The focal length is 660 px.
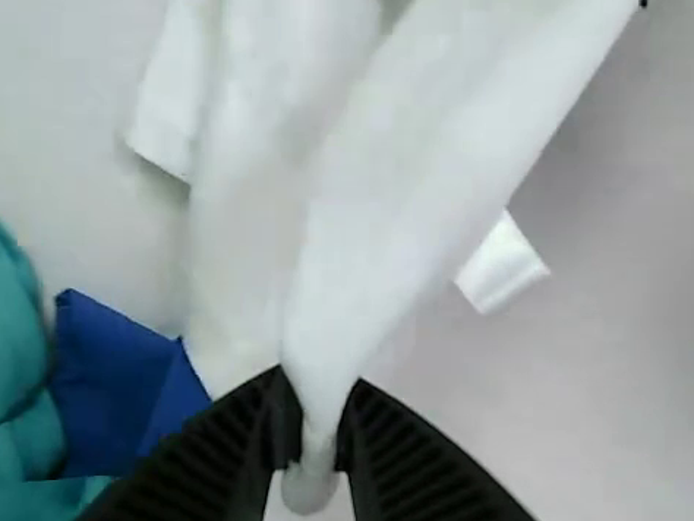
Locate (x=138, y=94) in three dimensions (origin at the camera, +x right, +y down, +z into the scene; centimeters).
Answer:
(-7.4, -5.9, 23.9)

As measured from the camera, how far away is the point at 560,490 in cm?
22.9

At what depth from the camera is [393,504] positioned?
9.4 centimetres

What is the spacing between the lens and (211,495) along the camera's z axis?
0.306 ft

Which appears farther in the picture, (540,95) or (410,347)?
(410,347)

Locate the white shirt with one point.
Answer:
(360, 163)

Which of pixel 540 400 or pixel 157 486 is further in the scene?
pixel 540 400

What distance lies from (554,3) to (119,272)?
17.9 centimetres

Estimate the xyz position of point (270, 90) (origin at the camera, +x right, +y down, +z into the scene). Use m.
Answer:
(-0.026, -0.057, 0.225)

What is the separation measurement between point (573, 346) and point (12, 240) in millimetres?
211

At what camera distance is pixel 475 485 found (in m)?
0.10

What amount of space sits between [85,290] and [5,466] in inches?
2.70

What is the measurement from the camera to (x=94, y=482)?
0.24 m

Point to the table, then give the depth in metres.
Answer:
(668, 308), 0.214 metres

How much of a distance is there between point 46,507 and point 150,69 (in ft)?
0.52

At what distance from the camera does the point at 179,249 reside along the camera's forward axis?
9.63 inches

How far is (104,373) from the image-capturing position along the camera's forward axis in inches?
9.39

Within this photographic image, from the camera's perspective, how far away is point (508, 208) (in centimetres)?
22.0

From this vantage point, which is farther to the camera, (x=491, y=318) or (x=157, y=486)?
(x=491, y=318)

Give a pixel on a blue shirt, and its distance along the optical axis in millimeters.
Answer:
(119, 395), 237 millimeters
